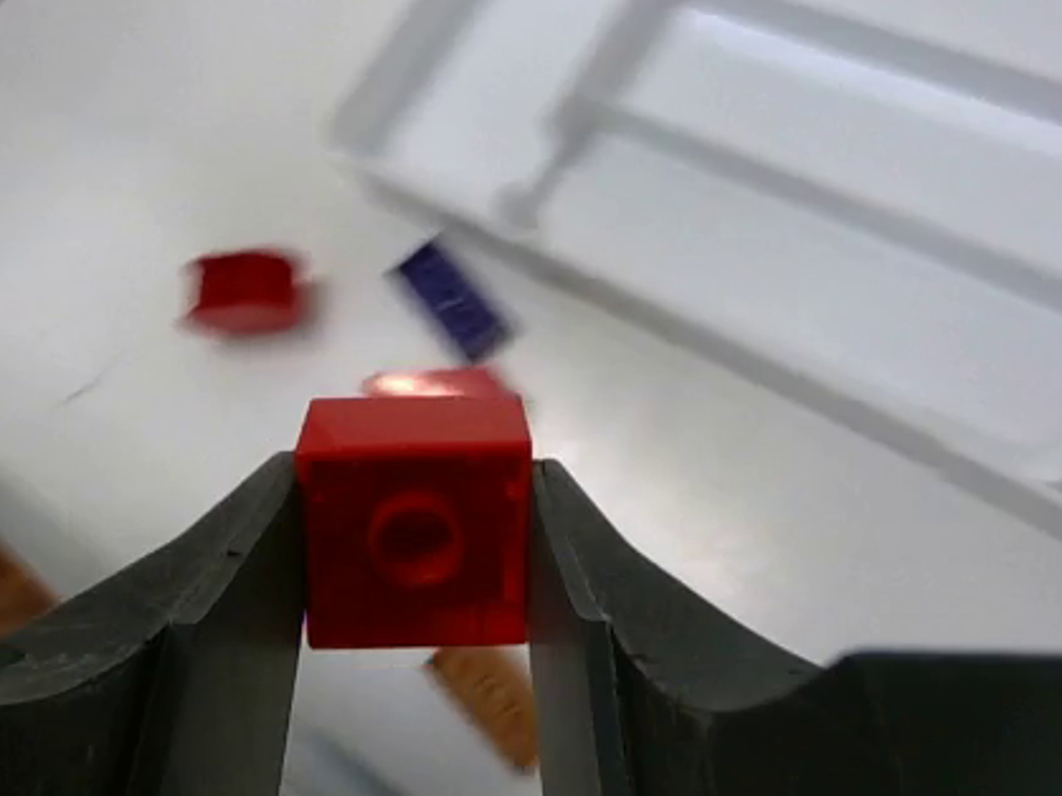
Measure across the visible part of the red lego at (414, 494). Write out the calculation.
True size ≈ 3.6 cm
Opposite edges: (413, 400), (417, 646)
Apparent size = √((417 - 413)² + (646 - 400)²) = 246 px
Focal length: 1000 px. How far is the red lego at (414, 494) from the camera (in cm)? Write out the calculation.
Depth = focal length × true size / apparent size = 1000 × 3.6 / 246 = 14.6 cm
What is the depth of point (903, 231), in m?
0.429
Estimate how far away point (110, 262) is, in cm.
58.0
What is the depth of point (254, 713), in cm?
10.6
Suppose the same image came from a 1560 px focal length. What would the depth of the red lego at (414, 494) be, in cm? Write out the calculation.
Depth = focal length × true size / apparent size = 1560 × 3.6 / 246 = 22.8 cm
